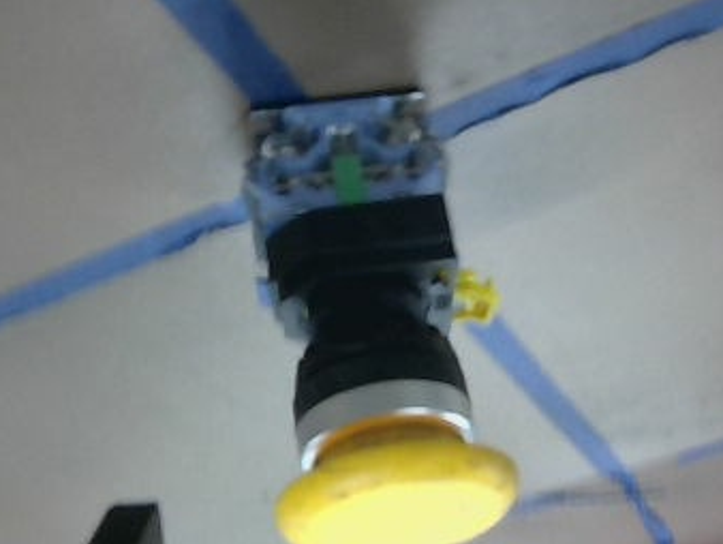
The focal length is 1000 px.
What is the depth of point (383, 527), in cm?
15.8
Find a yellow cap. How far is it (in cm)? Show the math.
Location: (401, 491)
Edge pixels: (285, 490), (516, 490)
Apparent size = 516 - 285 = 231 px
Physical size ~ 3.6 cm
Depth = focal length * physical size / apparent size = 1000 * 3.6 / 231 = 15.6 cm
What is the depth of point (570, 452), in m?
0.367
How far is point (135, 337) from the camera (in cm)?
24.8
